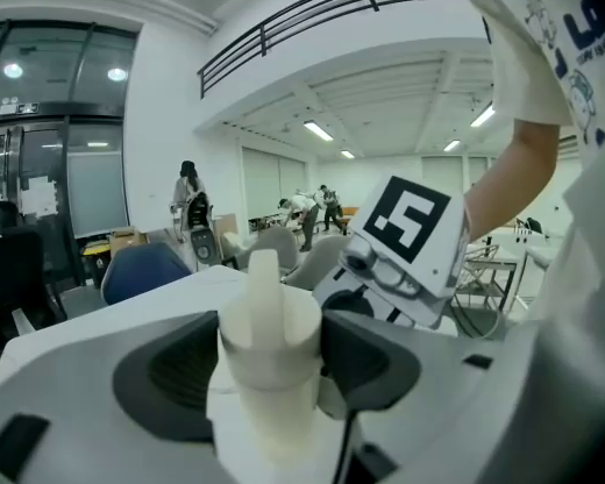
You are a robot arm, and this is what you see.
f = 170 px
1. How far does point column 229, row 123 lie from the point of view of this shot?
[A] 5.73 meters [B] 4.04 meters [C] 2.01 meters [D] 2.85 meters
[D]
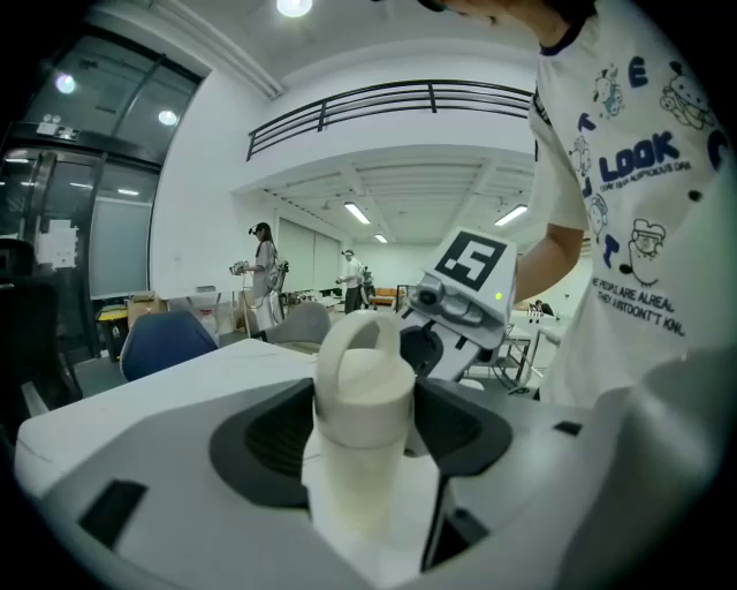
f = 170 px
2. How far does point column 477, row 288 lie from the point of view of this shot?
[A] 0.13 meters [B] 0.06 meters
[A]
